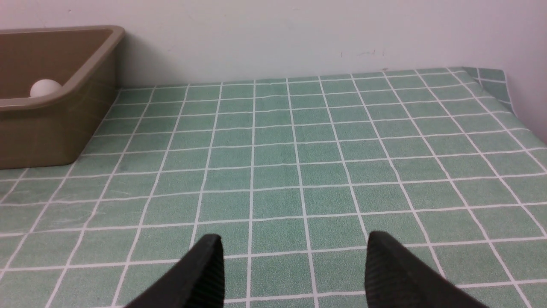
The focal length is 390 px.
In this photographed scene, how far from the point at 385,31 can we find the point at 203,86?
27.0 centimetres

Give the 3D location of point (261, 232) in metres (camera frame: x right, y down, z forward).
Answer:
(-0.017, 0.060, 0.324)

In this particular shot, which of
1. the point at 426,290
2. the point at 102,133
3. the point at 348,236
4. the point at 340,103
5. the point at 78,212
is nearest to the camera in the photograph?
the point at 426,290

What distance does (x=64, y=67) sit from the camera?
0.525m

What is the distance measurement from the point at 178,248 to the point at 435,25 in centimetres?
45.8

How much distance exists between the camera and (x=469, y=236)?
0.314 meters

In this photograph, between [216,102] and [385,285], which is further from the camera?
[216,102]

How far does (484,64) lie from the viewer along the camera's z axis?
586 millimetres

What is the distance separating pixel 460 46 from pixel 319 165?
32.7cm

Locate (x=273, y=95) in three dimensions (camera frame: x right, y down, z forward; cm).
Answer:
(-1.2, -9.0, 53.0)

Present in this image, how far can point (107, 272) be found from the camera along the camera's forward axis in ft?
0.977

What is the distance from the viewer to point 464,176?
1.229 ft

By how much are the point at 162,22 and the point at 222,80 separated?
4.37 inches

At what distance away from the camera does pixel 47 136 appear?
37.8 centimetres

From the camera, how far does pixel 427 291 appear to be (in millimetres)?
81

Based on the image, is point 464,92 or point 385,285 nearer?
point 385,285

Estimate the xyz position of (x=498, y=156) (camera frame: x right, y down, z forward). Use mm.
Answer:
(221, -5, 399)

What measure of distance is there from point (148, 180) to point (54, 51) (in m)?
0.266

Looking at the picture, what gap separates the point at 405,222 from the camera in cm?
32.8

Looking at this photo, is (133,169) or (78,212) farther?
(133,169)

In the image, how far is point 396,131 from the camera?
44.4 cm

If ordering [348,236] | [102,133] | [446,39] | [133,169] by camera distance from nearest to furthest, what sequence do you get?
[348,236] → [133,169] → [102,133] → [446,39]

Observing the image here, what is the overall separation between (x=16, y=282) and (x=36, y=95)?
0.807ft
